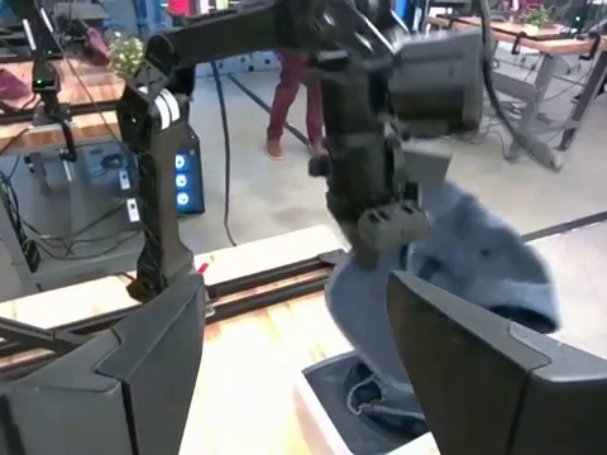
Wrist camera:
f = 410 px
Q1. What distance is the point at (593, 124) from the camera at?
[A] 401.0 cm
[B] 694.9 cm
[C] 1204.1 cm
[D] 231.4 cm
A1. A

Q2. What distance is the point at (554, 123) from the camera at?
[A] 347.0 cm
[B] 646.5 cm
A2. A

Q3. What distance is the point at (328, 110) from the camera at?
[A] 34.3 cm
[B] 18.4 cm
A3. A

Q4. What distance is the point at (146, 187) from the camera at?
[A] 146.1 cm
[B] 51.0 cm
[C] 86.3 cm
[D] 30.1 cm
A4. B

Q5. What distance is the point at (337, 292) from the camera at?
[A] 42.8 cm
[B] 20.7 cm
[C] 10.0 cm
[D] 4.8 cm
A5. A

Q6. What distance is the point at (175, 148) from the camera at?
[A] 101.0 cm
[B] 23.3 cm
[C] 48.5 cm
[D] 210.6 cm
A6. C

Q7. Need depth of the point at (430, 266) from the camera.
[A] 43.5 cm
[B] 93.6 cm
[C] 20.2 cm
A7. A

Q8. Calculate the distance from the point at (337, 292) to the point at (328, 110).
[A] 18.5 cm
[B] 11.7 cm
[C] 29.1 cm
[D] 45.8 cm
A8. A

